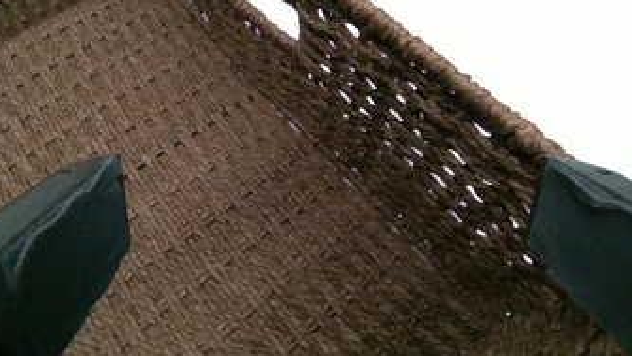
Operator: What's the 3D distance the basket wall seen at 425,106 to the surface at 615,217?
Robot: 3.0 inches.
Operator: 7 inches — is the surface at 55,147 closer than that to the camera? (yes/no)
Robot: No.
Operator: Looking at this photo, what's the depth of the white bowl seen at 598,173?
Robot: This photo doesn't show any white bowl.
